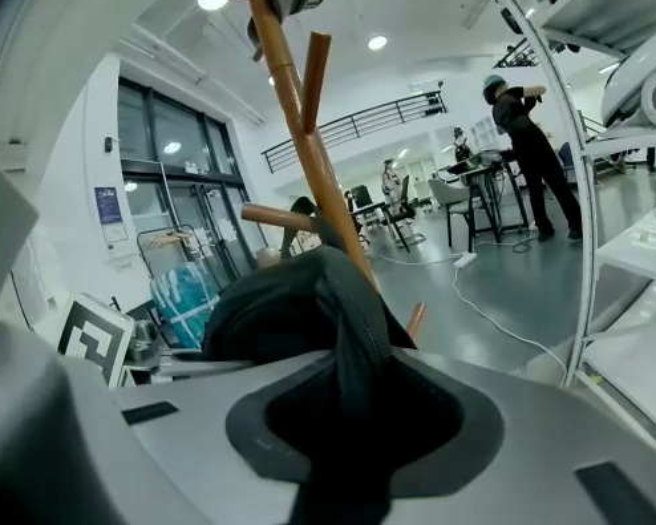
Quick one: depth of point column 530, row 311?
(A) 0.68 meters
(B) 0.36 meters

(A)

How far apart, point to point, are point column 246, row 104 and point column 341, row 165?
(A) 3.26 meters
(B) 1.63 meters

(A)

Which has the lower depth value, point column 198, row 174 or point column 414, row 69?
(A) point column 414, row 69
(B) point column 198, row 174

(B)

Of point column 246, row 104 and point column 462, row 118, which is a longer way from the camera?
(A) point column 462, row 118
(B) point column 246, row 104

(B)

